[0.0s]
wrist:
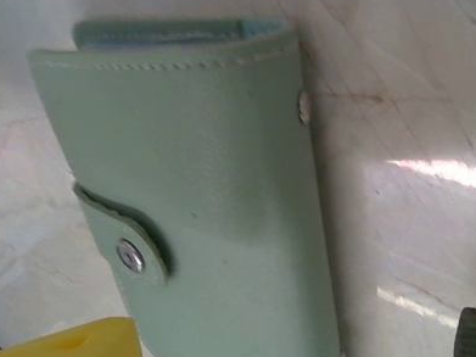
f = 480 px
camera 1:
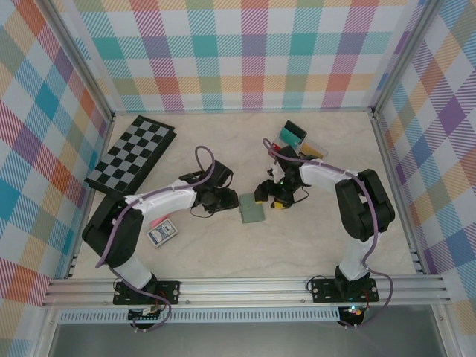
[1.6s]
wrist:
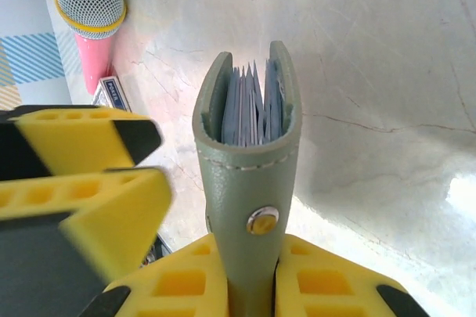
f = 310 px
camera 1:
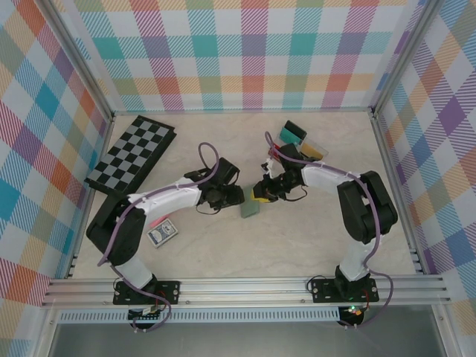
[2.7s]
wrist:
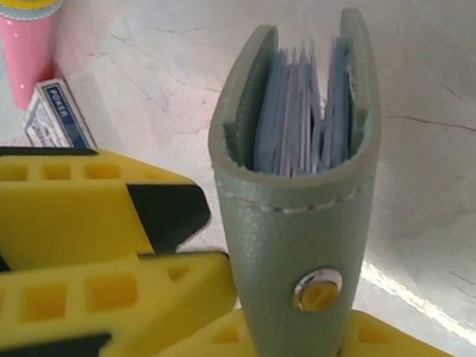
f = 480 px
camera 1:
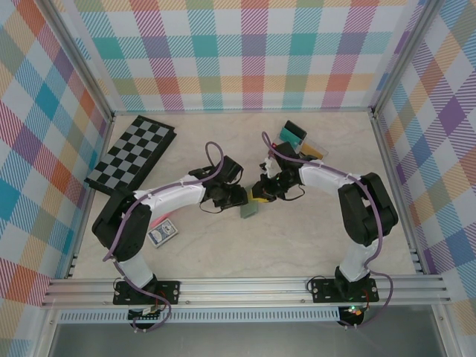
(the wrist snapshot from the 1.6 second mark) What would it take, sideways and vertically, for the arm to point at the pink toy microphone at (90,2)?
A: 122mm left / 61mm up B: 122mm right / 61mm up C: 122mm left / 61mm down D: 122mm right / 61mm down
A
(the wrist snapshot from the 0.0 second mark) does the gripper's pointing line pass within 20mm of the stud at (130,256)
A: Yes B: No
B
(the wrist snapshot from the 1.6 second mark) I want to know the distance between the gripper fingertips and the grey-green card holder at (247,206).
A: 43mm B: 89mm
A
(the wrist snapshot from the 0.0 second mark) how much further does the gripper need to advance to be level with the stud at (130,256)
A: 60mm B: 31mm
B
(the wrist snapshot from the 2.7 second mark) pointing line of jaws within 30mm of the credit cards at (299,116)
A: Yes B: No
B
